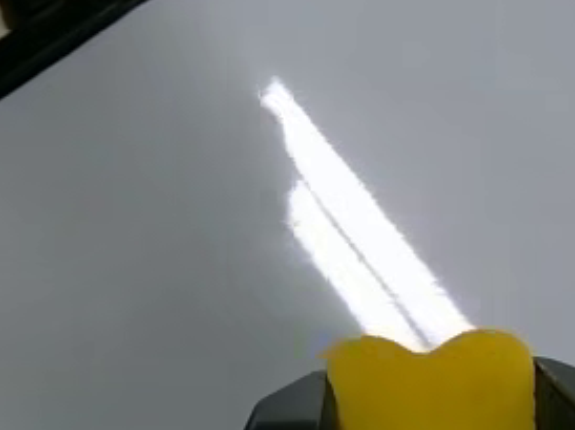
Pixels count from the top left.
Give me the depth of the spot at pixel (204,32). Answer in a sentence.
That's 157 mm.
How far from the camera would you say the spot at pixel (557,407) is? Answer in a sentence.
The depth is 83 mm.
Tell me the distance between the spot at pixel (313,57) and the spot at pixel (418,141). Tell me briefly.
Just about 25 mm.
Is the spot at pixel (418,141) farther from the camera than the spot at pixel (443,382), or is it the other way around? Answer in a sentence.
My answer is the spot at pixel (418,141).
